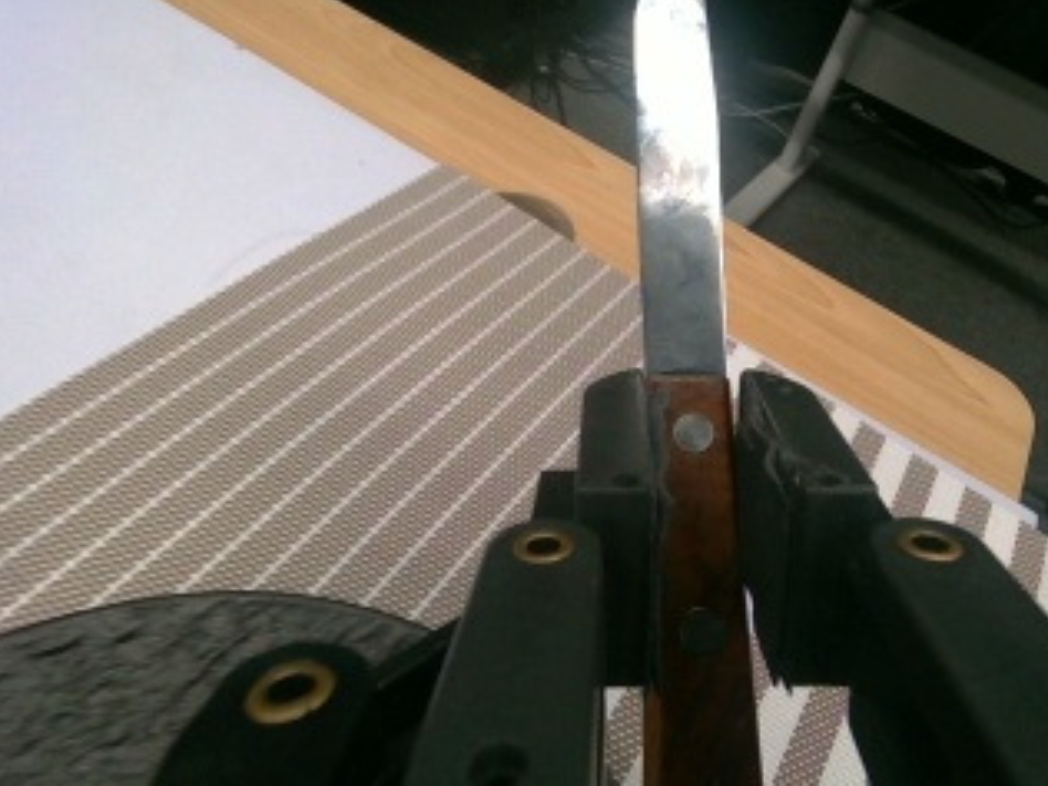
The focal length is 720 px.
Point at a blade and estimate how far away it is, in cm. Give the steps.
Pixel: (681, 200)
Edges: (641, 183), (717, 181)
Size in pixels = sqrt((717 - 641)^2 + (183 - 181)^2) = 76 px
Real size ≈ 1.1 cm
Distance from the camera = focal length * real size / size in pixels = 720 * 1.1 / 76 = 10.4 cm
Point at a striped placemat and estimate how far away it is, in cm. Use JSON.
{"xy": [300, 449], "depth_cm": 21.7}
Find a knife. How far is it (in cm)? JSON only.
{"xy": [701, 701], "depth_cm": 8.1}
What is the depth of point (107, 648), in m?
0.15
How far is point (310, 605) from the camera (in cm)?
16.7
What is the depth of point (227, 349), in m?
0.23
